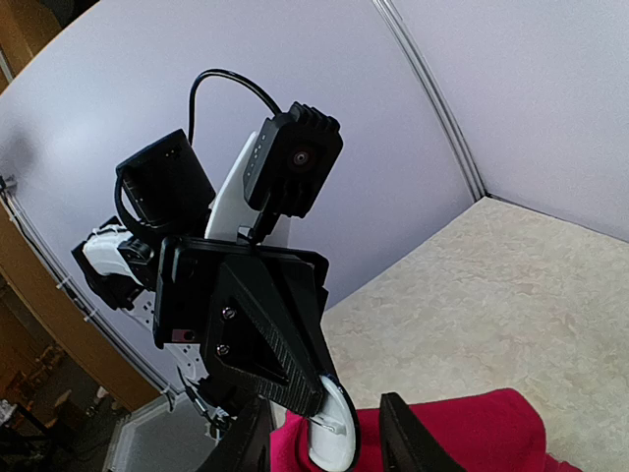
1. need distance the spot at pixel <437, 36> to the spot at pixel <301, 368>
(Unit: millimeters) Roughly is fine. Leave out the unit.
761
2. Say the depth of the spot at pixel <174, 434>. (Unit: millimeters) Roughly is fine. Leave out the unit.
677
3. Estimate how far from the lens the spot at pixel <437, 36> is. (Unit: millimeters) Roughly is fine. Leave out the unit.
624
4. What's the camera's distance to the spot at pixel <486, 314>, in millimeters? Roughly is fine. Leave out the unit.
518
